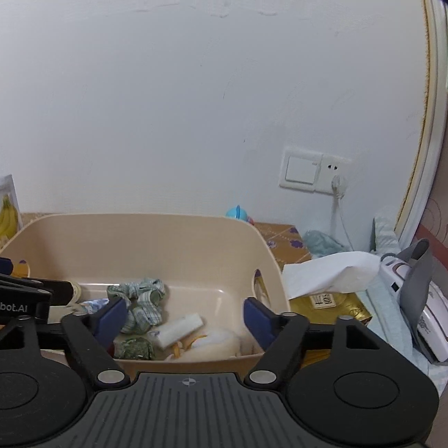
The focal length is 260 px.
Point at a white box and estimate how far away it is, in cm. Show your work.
Position in the image: (179, 329)
Edges: (169, 322), (180, 340)
Size in the image = √((180 - 169)² + (340 - 322)²) = 21 px
Actual size ≈ 2.5 cm
Distance = focal length × actual size / size in the image = 260 × 2.5 / 21 = 31.0 cm
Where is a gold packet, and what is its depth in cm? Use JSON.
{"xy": [325, 307], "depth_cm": 25.9}
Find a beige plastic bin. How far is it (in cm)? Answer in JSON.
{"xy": [136, 234], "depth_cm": 33.2}
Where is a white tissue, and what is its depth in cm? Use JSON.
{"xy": [329, 272], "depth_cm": 25.2}
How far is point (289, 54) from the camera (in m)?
0.37
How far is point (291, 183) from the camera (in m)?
0.52
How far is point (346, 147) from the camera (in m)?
0.47
